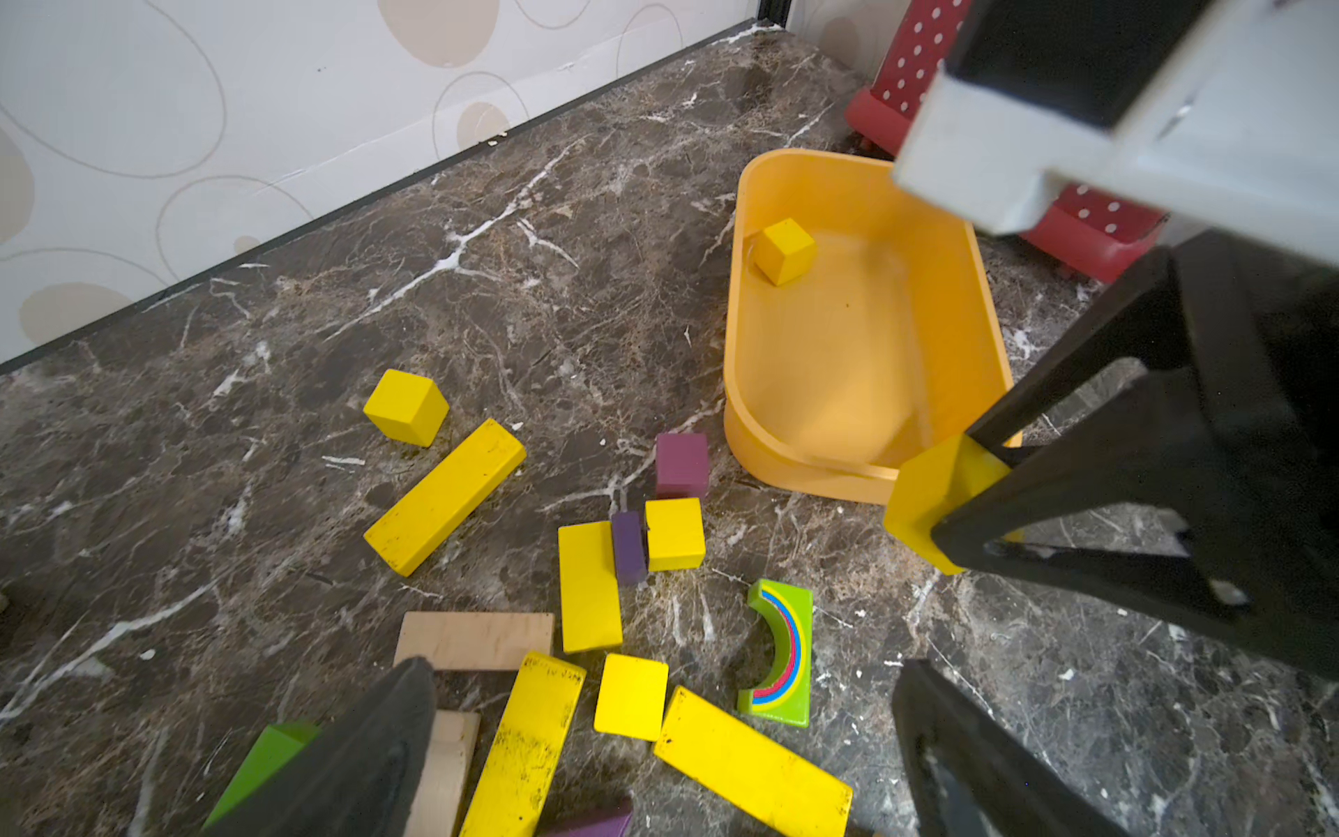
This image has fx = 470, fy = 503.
| the purple block @ (681, 448) width estimate | 1.2 in |
| depth at the purple block @ (681, 448) | 10.8 in |
| the purple block @ (681, 448) to the yellow cube @ (406, 408) dist | 6.3 in |
